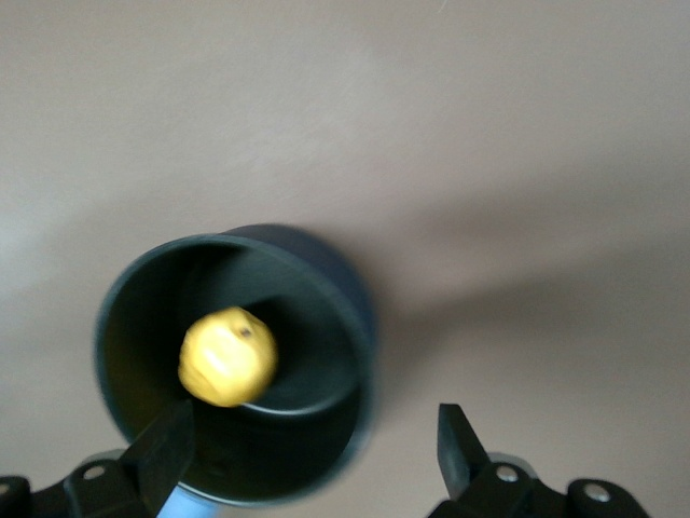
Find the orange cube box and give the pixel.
Not found

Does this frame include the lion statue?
No

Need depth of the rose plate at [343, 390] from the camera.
Rose plate not visible

Locate the pot with one point.
[325, 314]

